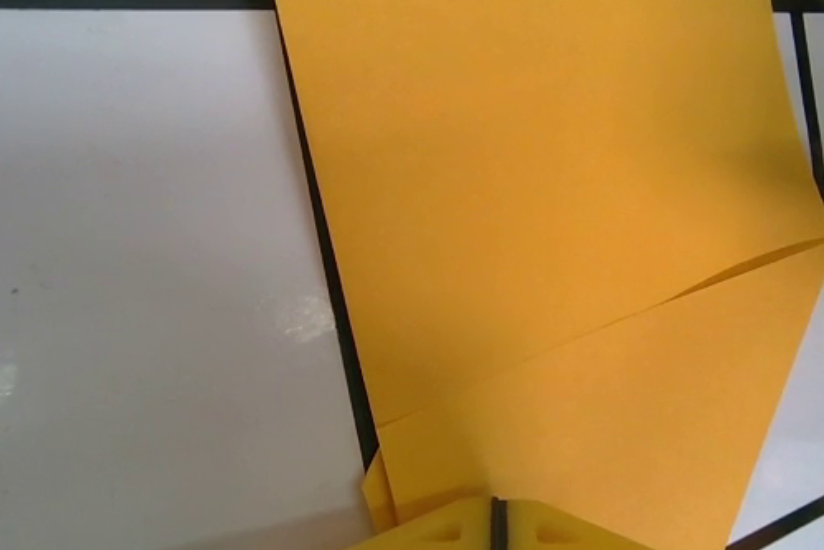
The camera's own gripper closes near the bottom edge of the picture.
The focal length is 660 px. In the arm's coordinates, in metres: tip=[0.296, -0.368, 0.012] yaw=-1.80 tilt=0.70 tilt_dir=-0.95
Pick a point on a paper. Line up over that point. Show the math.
Paper: pixel (544, 94)
Spot straight below the gripper: (490, 525)
Gap right in the image ≈ 0.008 m
Gap up in the image ≈ 0.066 m
Image right, in the arm's axes = (cos(yaw), sin(yaw)) = (cos(-1.80), sin(-1.80)) = (-0.227, -0.974)
Image up, in the arm's axes = (-sin(yaw), cos(yaw)) = (0.974, -0.227)
Move = gap right × image right + gap up × image up = 0.008 × (-0.227, -0.974) + 0.066 × (0.974, -0.227) = (0.062, -0.023) m
New position = tip + move = (0.296, -0.368) + (0.062, -0.023) = (0.358, -0.391) m
Distance to move = √(0.062² + (-0.023)²) = 0.066 m
Lined up to begin with (within 0.02 m)? 0.066 ≥ 0.02, so no
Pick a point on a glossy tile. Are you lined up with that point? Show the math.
Glossy tile: pixel (161, 446)
Spot straight below the gripper: (490, 525)
Gap right in the image ≈ -0.044 m
Gap up in the image ≈ 0.015 m
Image right, in the arm's axes = (cos(yaw), sin(yaw)) = (cos(-1.80), sin(-1.80)) = (-0.227, -0.974)
Image up, in the arm's axes = (-sin(yaw), cos(yaw)) = (0.974, -0.227)
Move = gap right × image right + gap up × image up = -0.044 × (-0.227, -0.974) + 0.015 × (0.974, -0.227) = (0.025, 0.039) m
New position = tip + move = (0.296, -0.368) + (0.025, 0.039) = (0.321, -0.329) m
Distance to move = √(0.025² + 0.039²) = 0.046 m
Lined up (within 0.02 m)? 0.046 ≥ 0.02, so no
